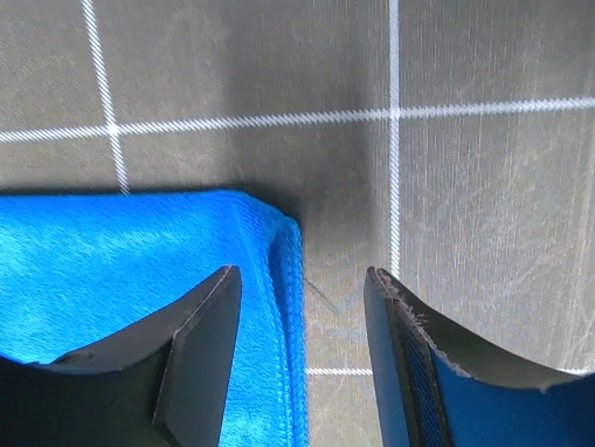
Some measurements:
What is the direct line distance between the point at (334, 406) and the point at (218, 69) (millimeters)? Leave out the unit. 150
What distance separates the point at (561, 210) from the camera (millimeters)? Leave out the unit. 163
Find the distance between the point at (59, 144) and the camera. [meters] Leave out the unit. 0.178
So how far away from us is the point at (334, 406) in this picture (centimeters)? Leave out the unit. 20.5
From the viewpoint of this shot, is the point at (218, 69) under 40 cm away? Yes
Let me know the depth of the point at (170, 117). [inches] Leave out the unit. 6.7
